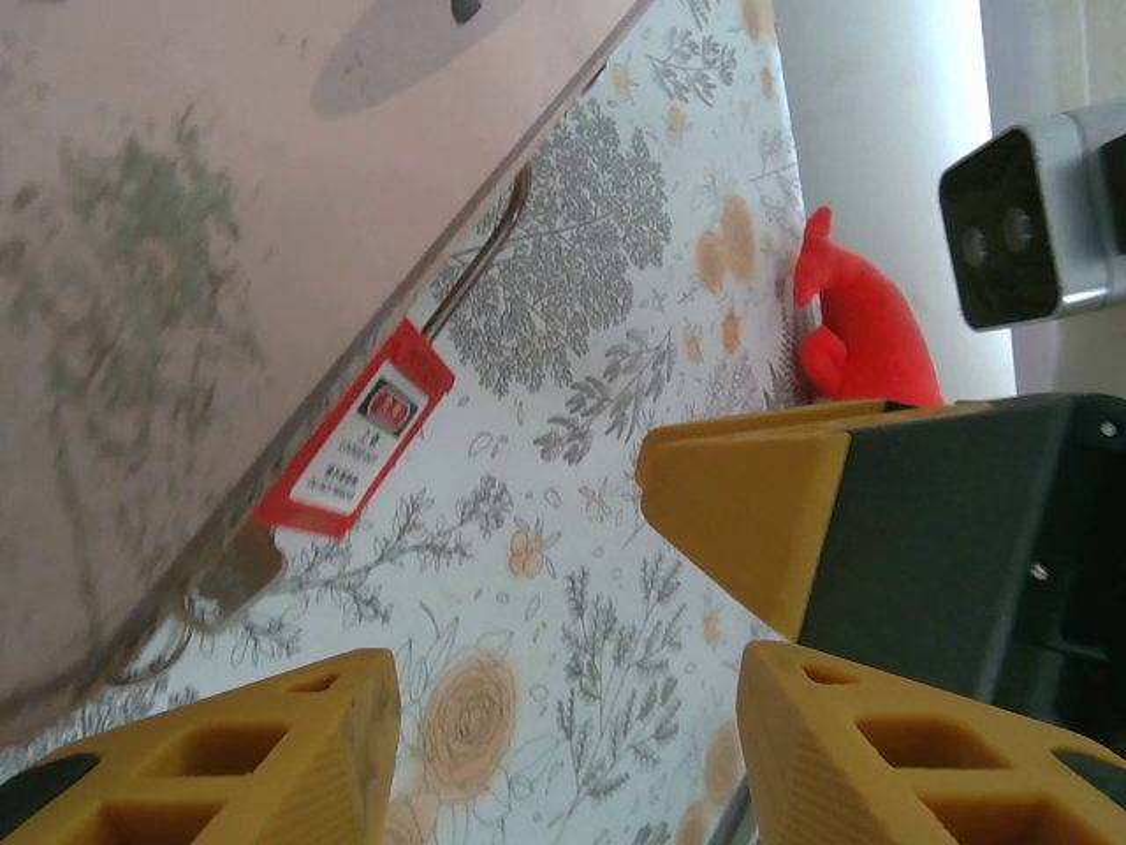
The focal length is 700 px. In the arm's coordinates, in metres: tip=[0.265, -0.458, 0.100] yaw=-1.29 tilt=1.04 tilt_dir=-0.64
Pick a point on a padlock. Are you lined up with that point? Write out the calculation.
Padlock: at (361, 451)
Spot straight below the gripper: (240, 619)
Offset right in the image ≈ 0.008 m
Offset up in the image ≈ 0.035 m
Image right, in the arm's axes = (cos(yaw), sin(yaw)) = (cos(-1.29), sin(-1.29)) = (0.277, -0.961)
Image up, in the arm's axes = (-sin(yaw), cos(yaw)) = (0.961, 0.277)
Move = offset right × image right + offset up × image up = 0.008 × (0.277, -0.961) + 0.035 × (0.961, 0.277) = (0.036, 0.002) m
Target = tip + move = (0.265, -0.458) + (0.036, 0.002) = (0.301, -0.456) m
Distance to move = √(0.036² + 0.002²) = 0.036 m
Lined up (within 0.02 m)? 0.036 ≥ 0.02, so no
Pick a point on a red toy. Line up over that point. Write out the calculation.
Red toy: at (862, 333)
Spot straight below the gripper: (240, 619)
Offset right in the image ≈ 0.356 m
Offset up in the image ≈ 0.118 m
Image right, in the arm's axes = (cos(yaw), sin(yaw)) = (cos(-1.29), sin(-1.29)) = (0.277, -0.961)
Image up, in the arm's axes = (-sin(yaw), cos(yaw)) = (0.961, 0.277)
Move = offset right × image right + offset up × image up = 0.356 × (0.277, -0.961) + 0.118 × (0.961, 0.277) = (0.212, -0.309) m
Target = tip + move = (0.265, -0.458) + (0.212, -0.309) = (0.477, -0.767) m
Distance to move = √(0.212² + (-0.309)²) = 0.375 m
Lined up before the move (within 0.02 m)? 0.375 ≥ 0.02, so no
